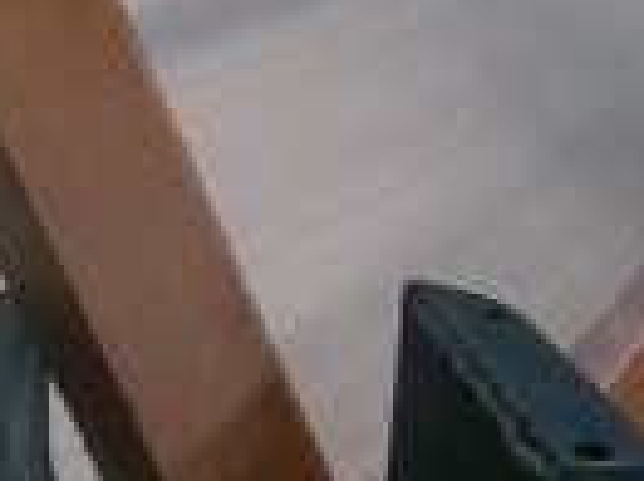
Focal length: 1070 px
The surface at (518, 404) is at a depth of 8.1cm.
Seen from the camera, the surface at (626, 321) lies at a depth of 18.8cm.
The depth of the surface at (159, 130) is 8.8cm.
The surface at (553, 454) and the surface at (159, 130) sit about 3.9cm from each other.
